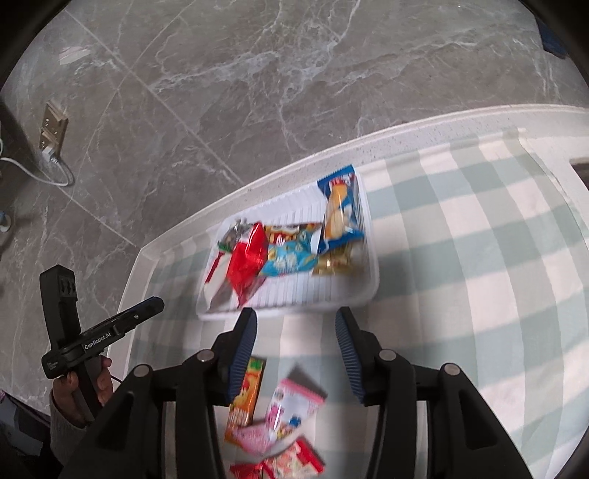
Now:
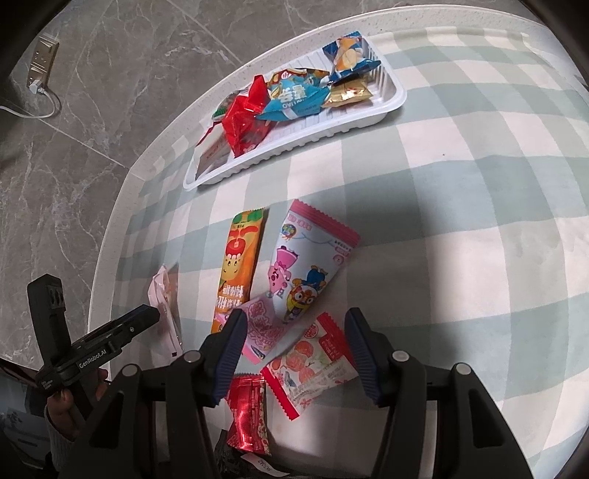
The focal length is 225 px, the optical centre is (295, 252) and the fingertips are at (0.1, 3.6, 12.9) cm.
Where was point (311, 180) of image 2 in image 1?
[298, 343]
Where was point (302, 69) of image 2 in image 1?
[295, 227]
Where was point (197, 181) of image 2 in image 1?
[207, 315]
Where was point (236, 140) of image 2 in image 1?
[240, 288]
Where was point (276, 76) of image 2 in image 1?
[272, 235]
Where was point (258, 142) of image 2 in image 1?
[258, 288]
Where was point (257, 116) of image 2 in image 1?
[257, 275]
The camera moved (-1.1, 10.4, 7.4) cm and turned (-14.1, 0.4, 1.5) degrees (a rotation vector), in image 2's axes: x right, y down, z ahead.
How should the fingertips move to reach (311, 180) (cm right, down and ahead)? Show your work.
Same point in image 1: (298, 343)
Lens distortion: too large to triangulate
Depth ~ 18.6 cm
Right of the camera ~ 1.4 cm
Down from the camera ~ -6.2 cm
Offset = (right, down, depth) - fingertips = (1.4, -6.2, 18.6) - (0.1, 3.6, 12.9) = (1.3, -9.8, 5.7) cm
If I closed now, would that point be between the fingertips? no
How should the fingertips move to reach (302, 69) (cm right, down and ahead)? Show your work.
Same point in image 1: (295, 227)
Lens distortion: too large to triangulate
Depth ~ 18.6 cm
Right of the camera ~ 0.8 cm
Down from the camera ~ -20.0 cm
Offset = (right, down, depth) - fingertips = (0.8, -20.0, 18.6) - (0.1, 3.6, 12.9) = (0.7, -23.6, 5.7) cm
If I closed now, would that point be between the fingertips? no
